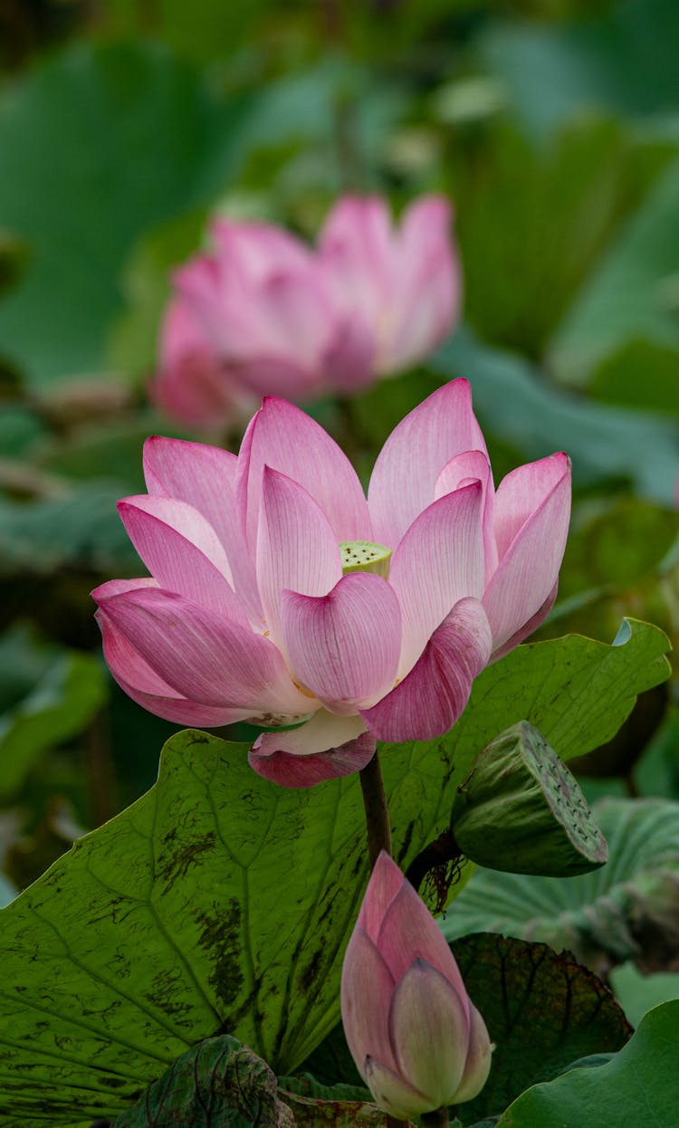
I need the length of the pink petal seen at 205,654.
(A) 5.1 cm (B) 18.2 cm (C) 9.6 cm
(C) 9.6 cm

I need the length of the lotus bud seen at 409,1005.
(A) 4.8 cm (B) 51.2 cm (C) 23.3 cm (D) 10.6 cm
(D) 10.6 cm

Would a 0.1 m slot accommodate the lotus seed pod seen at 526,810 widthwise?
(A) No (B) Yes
(B) Yes

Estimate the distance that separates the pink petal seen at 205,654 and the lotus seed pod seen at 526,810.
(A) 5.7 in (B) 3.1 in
(A) 5.7 in

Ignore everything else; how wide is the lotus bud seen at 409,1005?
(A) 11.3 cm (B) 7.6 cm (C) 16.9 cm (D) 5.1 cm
(D) 5.1 cm

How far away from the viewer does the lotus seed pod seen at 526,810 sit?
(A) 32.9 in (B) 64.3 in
(A) 32.9 in

